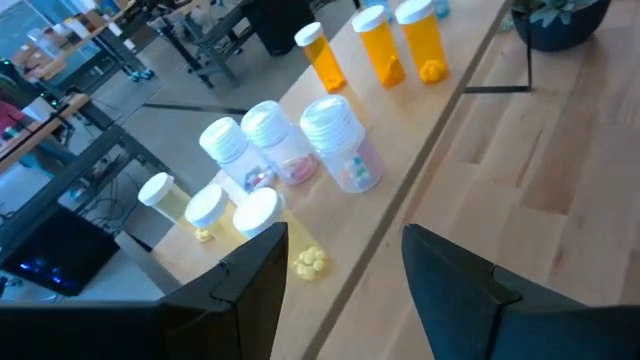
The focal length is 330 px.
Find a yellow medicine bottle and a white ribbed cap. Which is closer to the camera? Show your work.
Yellow medicine bottle: pixel (310, 38), depth ~ 28.8 cm
White ribbed cap: pixel (207, 204), depth ~ 18.3 cm
Comparison: 18.3 < 28.8
Closer: white ribbed cap
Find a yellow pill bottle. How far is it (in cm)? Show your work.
Position in the image: (434, 56)
Endpoints: (408, 44), (439, 37)
Span in pixels = sqrt((439 - 408)**2 + (44 - 37)**2) = 32 px
True span ~ 2.3 cm
Distance = focal length * true span / span in pixels = 330 * 2.3 / 32 = 23.7 cm
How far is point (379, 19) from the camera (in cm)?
24.4
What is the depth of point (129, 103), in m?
3.83
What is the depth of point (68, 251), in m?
2.08
